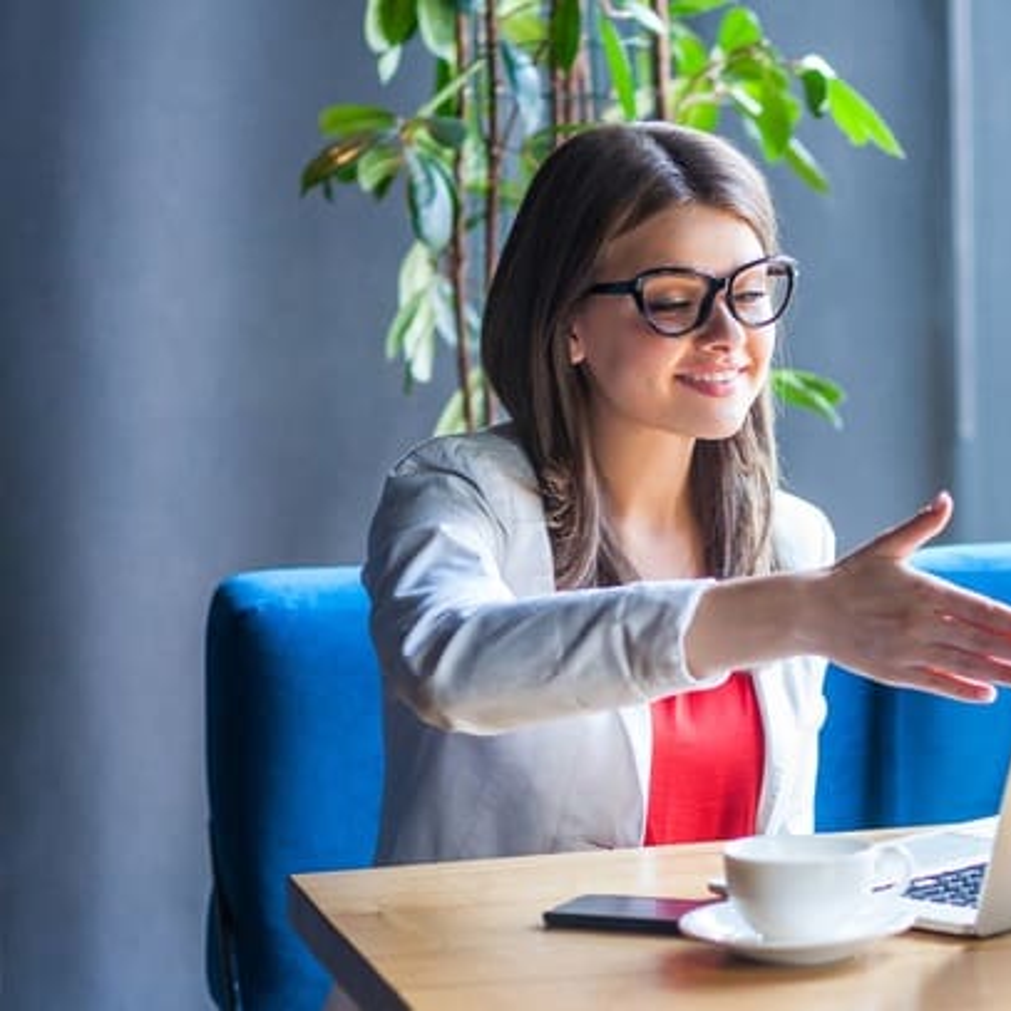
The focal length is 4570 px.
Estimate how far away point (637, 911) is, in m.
2.803
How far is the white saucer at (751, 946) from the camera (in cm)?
270.2
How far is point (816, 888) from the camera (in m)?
2.691
